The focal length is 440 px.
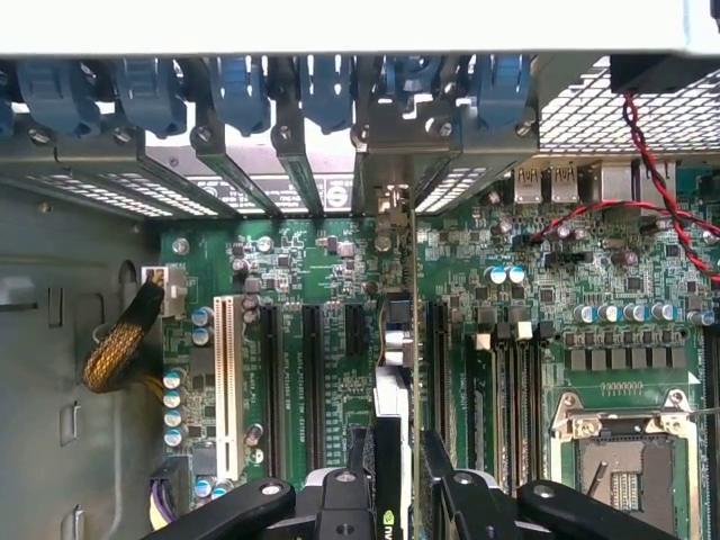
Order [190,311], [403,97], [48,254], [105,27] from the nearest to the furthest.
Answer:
[105,27], [403,97], [48,254], [190,311]

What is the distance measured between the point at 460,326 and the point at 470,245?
0.135 feet

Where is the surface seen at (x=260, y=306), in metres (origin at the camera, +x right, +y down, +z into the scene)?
(-0.048, 0.015, 0.216)

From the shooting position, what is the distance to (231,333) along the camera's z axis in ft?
0.68

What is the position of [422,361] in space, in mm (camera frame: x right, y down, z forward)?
(32, 43, 221)

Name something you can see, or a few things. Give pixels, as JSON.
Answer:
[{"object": "gpu", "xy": [390, 339]}, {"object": "yellow-sleeved cable", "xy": [117, 348]}]

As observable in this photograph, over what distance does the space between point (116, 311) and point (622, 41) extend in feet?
0.65

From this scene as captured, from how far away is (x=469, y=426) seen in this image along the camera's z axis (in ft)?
0.73

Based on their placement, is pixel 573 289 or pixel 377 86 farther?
pixel 573 289

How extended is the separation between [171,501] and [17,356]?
0.10 meters

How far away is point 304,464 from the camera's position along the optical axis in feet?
0.72

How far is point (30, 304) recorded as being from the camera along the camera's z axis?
5.51 inches

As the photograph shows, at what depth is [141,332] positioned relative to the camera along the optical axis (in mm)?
155

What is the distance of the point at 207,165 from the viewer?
0.12 meters

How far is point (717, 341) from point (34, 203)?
0.30 metres

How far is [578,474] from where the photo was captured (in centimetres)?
22.2

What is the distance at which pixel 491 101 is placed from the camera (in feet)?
0.34
